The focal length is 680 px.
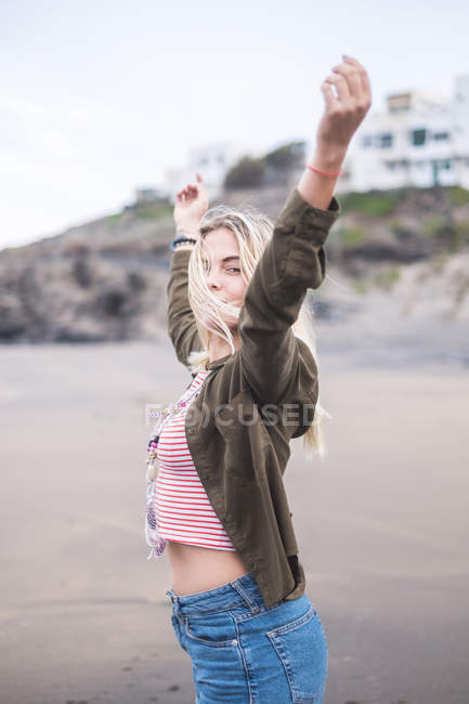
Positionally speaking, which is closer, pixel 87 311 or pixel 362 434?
pixel 362 434

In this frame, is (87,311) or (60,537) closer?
(60,537)

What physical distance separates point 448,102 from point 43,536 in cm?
4688

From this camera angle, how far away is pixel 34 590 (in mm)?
4254

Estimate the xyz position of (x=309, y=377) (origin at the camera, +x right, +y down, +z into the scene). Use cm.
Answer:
(17, 6, 155)

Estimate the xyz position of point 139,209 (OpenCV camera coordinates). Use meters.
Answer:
(-5.56, -8.31, 39.72)

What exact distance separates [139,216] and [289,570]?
35.9m

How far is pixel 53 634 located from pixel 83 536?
1318 millimetres

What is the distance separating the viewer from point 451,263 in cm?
2241

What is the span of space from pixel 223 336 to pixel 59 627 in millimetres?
2874

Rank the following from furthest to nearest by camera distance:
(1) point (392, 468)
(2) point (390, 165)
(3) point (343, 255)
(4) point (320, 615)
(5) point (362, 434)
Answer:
(2) point (390, 165) → (3) point (343, 255) → (5) point (362, 434) → (1) point (392, 468) → (4) point (320, 615)

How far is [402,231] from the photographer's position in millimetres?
25641

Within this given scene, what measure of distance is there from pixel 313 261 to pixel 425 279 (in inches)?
864

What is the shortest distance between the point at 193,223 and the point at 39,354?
20.8m

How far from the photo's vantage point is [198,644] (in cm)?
167

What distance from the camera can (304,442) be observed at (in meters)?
1.92

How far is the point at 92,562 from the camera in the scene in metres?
4.62

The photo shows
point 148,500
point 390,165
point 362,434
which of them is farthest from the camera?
point 390,165

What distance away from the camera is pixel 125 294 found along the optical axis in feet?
93.1

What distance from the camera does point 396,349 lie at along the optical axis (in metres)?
17.0

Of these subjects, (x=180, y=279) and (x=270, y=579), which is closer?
(x=270, y=579)

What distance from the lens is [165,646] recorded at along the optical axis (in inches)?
144

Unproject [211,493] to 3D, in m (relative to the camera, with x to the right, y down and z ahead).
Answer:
(-0.05, 0.33, 1.60)
